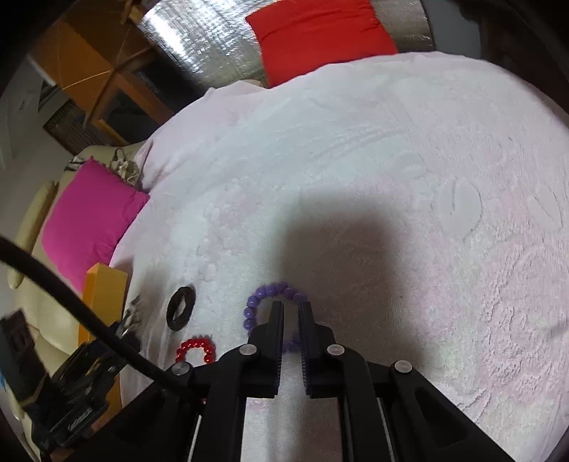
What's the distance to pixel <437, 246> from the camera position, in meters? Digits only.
0.122
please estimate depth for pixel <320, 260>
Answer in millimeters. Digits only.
159
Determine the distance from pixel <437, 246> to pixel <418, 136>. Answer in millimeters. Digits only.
120
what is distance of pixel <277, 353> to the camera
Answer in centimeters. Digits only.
8.1
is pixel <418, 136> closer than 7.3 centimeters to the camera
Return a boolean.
False
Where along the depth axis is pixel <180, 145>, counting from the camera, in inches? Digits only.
18.8
